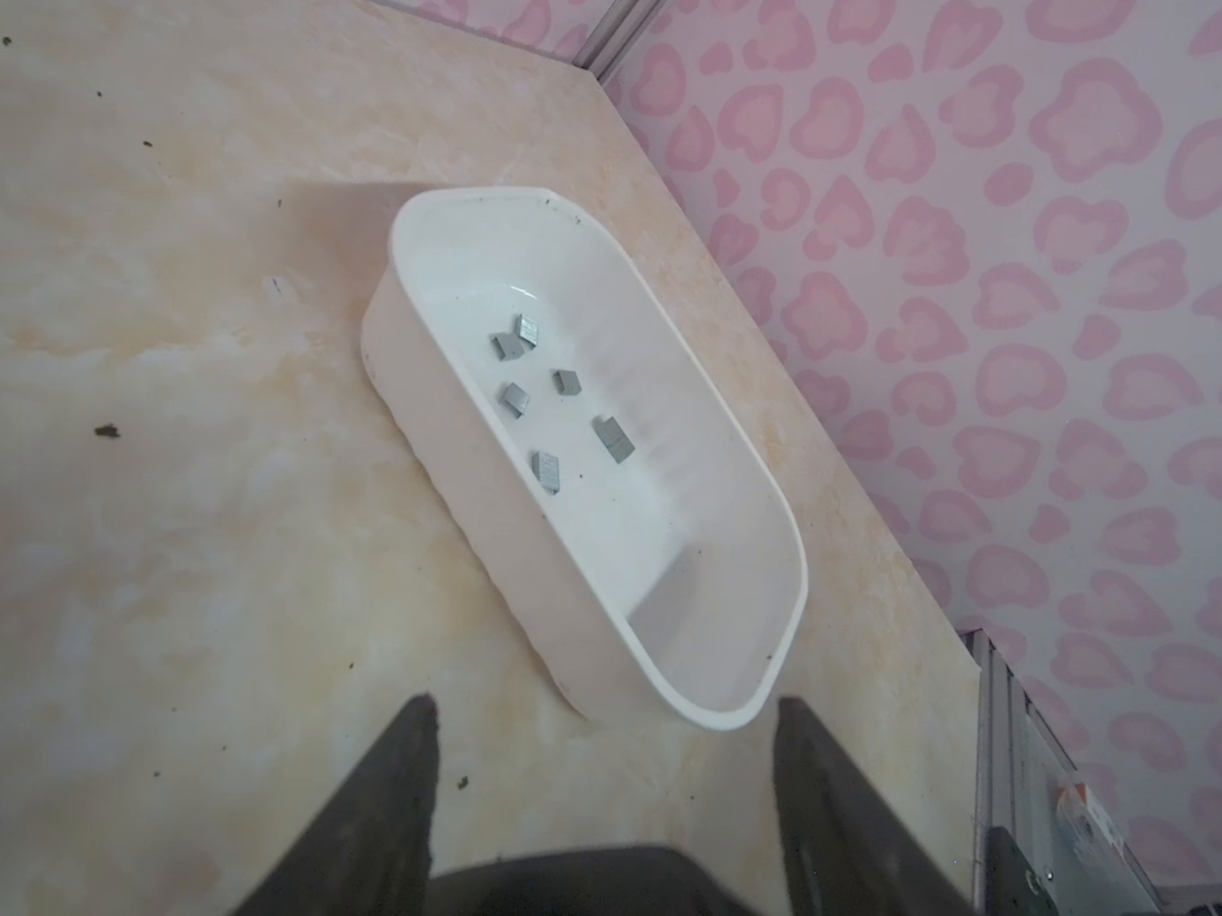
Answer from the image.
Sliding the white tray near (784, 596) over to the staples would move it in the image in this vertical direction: up.
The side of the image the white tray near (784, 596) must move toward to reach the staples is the left.
